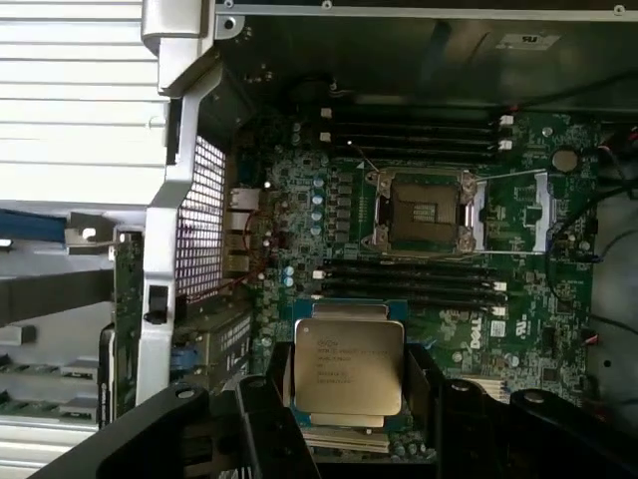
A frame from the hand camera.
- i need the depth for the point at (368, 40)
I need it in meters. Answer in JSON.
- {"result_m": 0.237}
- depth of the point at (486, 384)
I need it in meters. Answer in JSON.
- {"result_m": 0.324}
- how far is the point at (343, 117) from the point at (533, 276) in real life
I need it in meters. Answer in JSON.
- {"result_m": 0.214}
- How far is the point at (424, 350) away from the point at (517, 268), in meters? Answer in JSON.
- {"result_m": 0.243}
